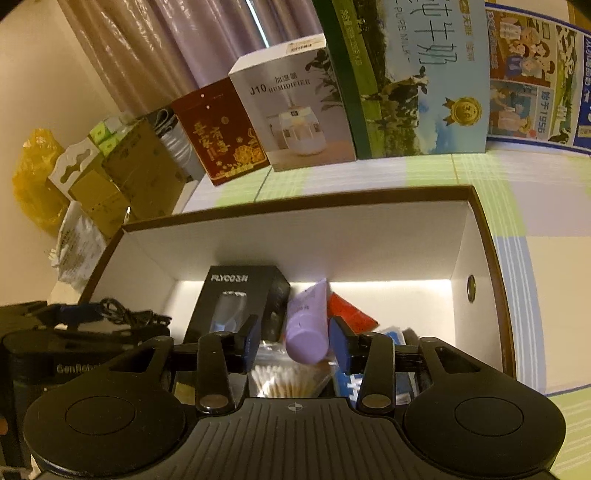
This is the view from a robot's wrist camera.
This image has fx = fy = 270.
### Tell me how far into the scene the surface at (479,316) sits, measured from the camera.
Estimated at 14.2 cm.

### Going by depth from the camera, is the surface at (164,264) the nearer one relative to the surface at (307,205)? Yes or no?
no

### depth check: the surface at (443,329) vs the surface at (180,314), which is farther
The farther one is the surface at (180,314).

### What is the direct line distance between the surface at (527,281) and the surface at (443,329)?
That's roughly 10.9 cm.

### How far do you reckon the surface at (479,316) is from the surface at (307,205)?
Roughly 14.0 cm in a straight line.

